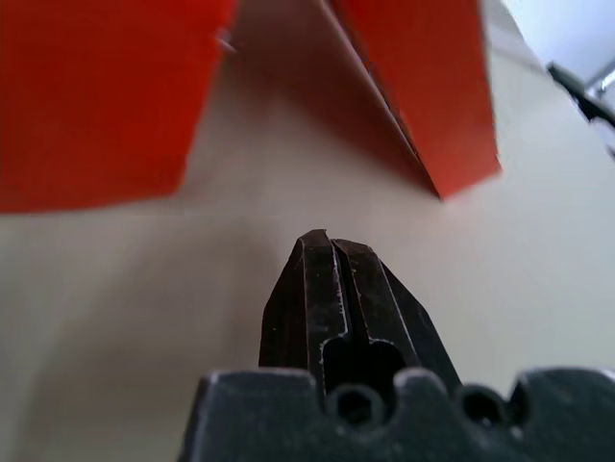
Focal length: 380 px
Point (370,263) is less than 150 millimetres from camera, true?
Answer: yes
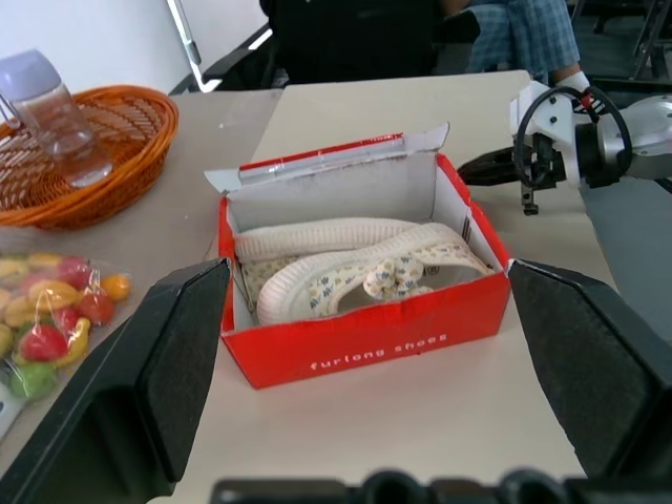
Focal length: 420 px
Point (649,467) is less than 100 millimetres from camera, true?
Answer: yes
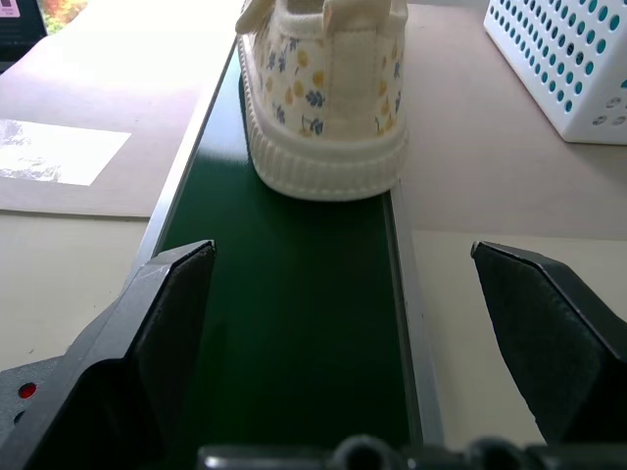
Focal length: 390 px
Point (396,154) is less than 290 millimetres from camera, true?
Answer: yes
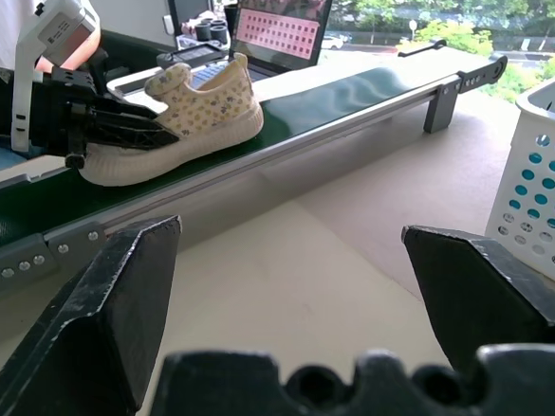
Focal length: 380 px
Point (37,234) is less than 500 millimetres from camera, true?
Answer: yes
